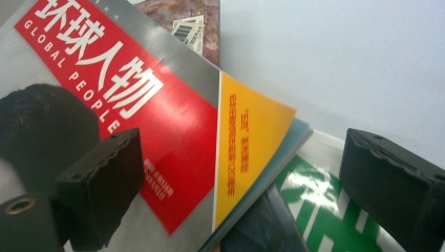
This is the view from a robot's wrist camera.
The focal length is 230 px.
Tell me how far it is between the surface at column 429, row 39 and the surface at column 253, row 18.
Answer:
112 millimeters
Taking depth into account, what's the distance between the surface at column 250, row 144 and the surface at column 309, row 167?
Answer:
32 millimeters
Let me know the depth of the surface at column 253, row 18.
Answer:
175 millimeters
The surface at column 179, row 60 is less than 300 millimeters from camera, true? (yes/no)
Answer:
Yes
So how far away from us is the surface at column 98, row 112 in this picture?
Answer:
121 millimeters
